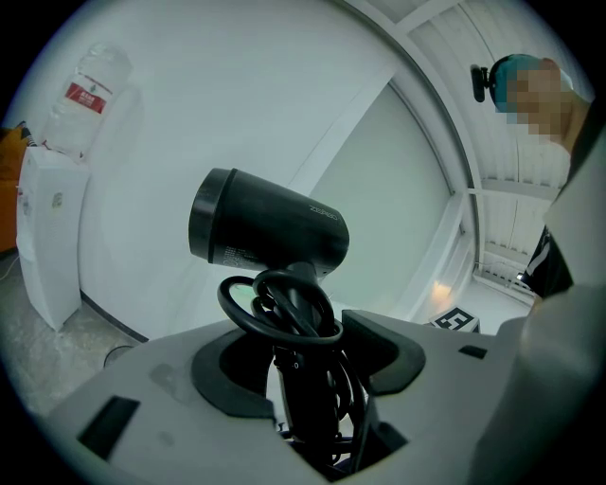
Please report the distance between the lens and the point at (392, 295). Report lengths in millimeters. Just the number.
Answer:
1308
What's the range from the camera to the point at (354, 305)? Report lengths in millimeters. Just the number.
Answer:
1104
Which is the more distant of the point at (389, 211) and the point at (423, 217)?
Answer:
point at (423, 217)
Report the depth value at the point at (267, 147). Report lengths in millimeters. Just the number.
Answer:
482
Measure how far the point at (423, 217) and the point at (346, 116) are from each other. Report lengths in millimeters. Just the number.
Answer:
1256
